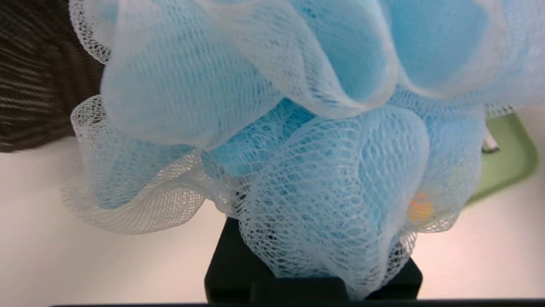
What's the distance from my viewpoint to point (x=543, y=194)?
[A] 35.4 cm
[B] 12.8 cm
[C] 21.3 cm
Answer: [A]
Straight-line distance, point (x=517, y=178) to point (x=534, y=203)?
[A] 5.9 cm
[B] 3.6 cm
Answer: [B]
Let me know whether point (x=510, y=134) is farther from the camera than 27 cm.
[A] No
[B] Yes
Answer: [B]
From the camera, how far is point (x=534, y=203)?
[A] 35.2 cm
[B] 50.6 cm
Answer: [A]
